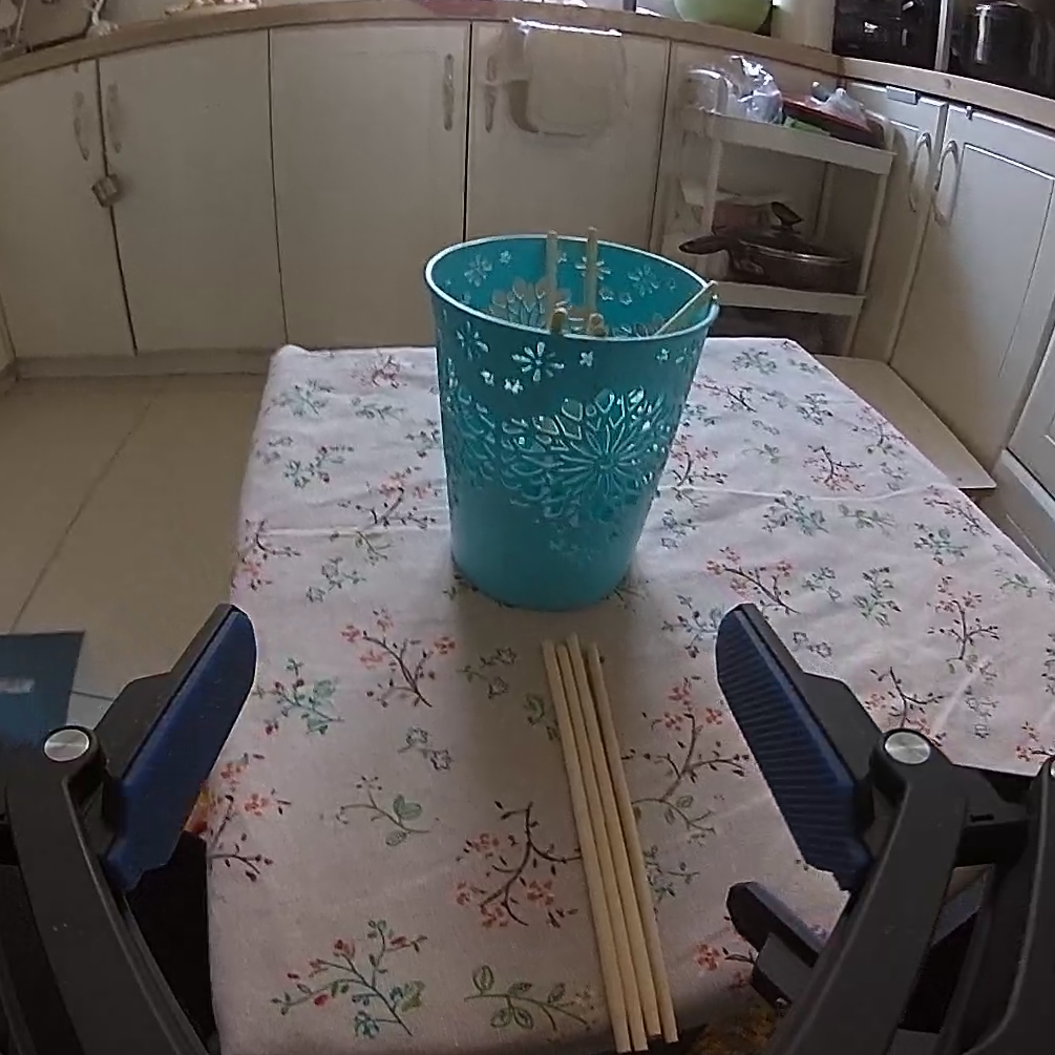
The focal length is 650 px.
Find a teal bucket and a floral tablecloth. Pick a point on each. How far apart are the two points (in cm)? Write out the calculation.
Teal bucket: pixel (561, 449), depth ≈ 25.7 cm
Floral tablecloth: pixel (380, 764), depth ≈ 24.0 cm
Offset in the image plane ≈ 14.9 cm
Depth offset = 25.7 - 24.0 = 1.7 cm
Straight-line distance = √(offset in the image plane² + depth offset²) = √(14.9² + 1.7²) = 15.0 cm
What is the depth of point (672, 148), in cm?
111.0
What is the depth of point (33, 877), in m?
0.04
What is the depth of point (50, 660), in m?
0.70
